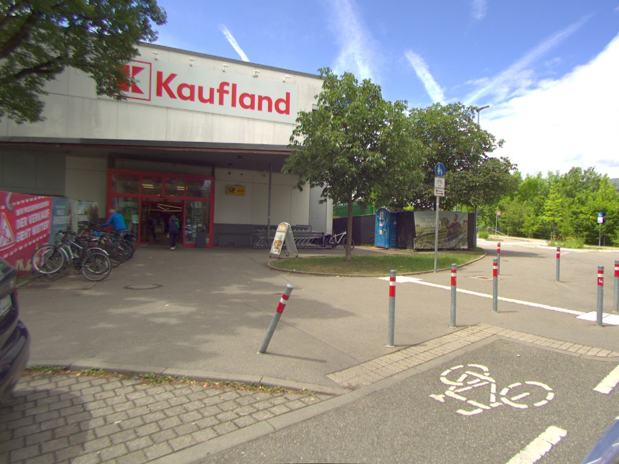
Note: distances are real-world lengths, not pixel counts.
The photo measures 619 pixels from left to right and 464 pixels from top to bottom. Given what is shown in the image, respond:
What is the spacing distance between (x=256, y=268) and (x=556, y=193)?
43118 millimetres

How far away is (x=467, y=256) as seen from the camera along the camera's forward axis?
15741mm

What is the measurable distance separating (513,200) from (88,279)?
47045 millimetres

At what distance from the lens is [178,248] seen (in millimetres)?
18586

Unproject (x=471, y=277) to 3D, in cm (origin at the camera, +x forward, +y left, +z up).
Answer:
(1018, -432, -118)

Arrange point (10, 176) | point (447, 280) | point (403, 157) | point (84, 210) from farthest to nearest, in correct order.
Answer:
point (10, 176), point (84, 210), point (403, 157), point (447, 280)

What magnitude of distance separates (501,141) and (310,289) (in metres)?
17.2

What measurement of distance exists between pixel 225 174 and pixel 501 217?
39064 mm

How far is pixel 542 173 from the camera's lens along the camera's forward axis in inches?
2038

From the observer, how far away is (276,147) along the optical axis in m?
17.1

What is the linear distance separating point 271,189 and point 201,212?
187 inches

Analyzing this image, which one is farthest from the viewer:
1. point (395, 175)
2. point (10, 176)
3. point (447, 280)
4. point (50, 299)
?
point (10, 176)

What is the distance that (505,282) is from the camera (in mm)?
9708

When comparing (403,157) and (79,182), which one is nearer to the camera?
(403,157)

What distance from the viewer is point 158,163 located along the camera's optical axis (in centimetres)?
2093

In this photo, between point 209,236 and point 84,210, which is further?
point 209,236

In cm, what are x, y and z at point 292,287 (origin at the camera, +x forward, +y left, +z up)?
(885, 38, -122)

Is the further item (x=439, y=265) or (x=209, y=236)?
(x=209, y=236)

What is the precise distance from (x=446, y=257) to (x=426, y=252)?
3.02 metres

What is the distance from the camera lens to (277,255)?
15.2m

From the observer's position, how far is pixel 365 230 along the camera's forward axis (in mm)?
23759

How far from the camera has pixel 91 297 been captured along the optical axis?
7.33 m

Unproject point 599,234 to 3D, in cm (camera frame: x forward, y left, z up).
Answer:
(3774, -2905, -23)
